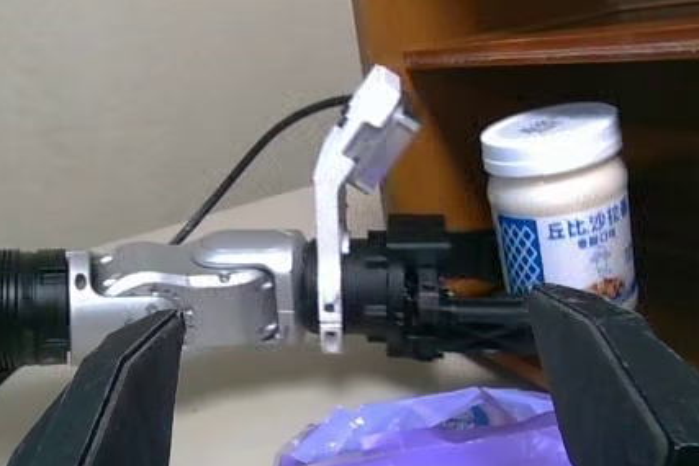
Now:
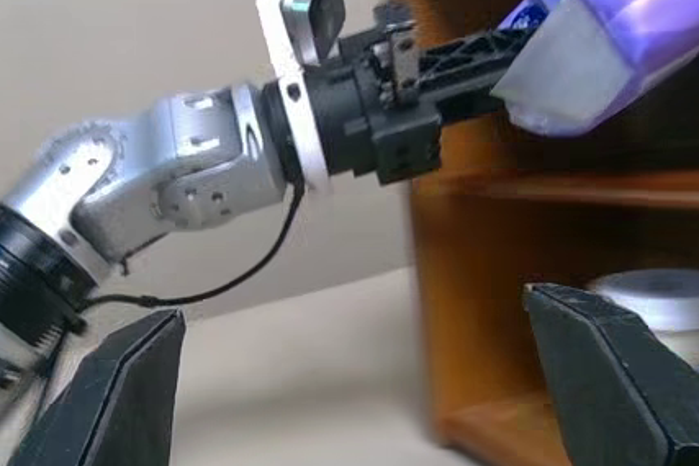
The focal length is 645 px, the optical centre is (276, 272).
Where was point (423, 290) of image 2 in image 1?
hidden
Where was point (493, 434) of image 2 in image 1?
hidden
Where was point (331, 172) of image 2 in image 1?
moved
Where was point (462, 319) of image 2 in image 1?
[421, 192]
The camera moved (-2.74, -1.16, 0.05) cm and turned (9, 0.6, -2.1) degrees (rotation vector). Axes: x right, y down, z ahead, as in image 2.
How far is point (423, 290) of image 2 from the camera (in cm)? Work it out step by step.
Match in image 1: hidden, so can't triangulate
Depth by eye ~ 35.3 cm
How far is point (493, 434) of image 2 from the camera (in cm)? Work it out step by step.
Match in image 1: hidden, so can't triangulate
Depth by eye ~ 34.2 cm
